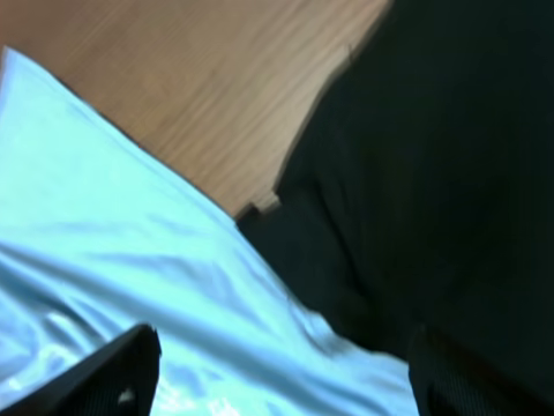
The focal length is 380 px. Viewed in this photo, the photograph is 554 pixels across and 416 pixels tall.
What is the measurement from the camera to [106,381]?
0.225 ft

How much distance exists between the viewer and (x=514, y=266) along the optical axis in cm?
26.1

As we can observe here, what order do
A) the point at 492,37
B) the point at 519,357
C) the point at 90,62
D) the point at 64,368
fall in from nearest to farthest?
the point at 492,37, the point at 519,357, the point at 90,62, the point at 64,368

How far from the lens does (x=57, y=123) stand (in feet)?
1.159

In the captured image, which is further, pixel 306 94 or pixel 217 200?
pixel 217 200

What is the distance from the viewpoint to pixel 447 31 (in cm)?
25.1

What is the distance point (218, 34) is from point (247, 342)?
260 mm

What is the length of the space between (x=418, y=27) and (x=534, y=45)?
7.4 cm

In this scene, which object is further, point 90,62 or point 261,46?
point 90,62

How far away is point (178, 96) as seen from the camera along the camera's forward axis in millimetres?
315

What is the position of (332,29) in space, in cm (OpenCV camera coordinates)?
(4.1, -13.1, 27.3)

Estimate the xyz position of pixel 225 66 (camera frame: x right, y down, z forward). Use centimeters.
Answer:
(-4.1, -11.3, 30.0)

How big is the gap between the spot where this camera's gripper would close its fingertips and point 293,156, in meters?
0.213

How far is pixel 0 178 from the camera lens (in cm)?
38.3

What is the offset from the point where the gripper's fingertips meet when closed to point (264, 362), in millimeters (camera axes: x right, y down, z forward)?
(-12, 101, 234)

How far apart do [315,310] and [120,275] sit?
18.9 cm

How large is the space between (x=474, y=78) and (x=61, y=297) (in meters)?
0.419

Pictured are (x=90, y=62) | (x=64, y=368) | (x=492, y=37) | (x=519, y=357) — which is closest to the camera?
(x=492, y=37)

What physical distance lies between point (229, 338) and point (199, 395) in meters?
0.071

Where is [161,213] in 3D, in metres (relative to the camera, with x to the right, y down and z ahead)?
(-0.103, 0.005, 0.336)

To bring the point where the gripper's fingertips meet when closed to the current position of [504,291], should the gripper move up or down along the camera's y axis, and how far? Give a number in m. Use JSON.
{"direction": "down", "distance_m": 0.026}

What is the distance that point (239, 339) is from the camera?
0.332 metres

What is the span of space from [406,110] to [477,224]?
0.096 metres

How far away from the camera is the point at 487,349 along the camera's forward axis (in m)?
0.274

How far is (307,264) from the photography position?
0.303m

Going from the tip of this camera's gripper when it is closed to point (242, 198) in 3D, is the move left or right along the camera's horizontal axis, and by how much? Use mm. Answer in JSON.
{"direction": "left", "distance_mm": 29}

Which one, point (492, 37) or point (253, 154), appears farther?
point (253, 154)
